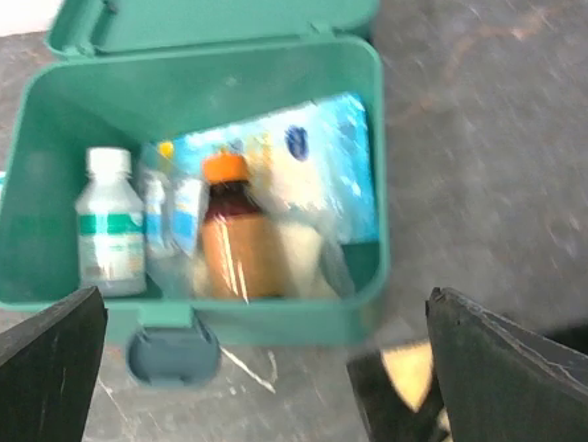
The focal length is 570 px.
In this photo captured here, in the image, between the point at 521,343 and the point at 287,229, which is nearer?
the point at 521,343

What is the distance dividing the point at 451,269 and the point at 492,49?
7.27 inches

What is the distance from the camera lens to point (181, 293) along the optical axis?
0.368 metres

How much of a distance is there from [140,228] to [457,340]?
0.296 m

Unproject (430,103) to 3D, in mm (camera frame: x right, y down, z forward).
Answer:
(104, -89, 444)

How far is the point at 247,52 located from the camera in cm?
33.6

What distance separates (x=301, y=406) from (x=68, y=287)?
17.1 centimetres

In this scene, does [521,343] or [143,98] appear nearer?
[521,343]

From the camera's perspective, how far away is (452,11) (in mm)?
475

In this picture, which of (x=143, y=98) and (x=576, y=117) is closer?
(x=143, y=98)

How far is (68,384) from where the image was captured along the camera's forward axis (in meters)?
0.119

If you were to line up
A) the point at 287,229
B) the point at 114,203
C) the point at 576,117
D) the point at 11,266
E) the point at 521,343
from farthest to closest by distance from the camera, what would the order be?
the point at 576,117, the point at 114,203, the point at 287,229, the point at 11,266, the point at 521,343

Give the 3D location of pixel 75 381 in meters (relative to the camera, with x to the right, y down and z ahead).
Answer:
(-0.049, 0.036, 0.124)

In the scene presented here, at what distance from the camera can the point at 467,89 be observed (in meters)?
0.445

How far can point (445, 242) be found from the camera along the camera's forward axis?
40.0cm

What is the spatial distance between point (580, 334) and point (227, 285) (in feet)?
0.735

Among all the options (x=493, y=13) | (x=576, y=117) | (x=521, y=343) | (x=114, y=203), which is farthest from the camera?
(x=493, y=13)

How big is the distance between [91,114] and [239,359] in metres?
0.197

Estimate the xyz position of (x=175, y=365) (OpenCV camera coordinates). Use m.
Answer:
(-0.059, 0.072, 0.280)

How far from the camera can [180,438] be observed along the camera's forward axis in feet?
1.222

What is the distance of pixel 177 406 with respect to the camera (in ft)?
1.248

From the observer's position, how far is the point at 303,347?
1.263 ft

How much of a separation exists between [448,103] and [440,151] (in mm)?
42
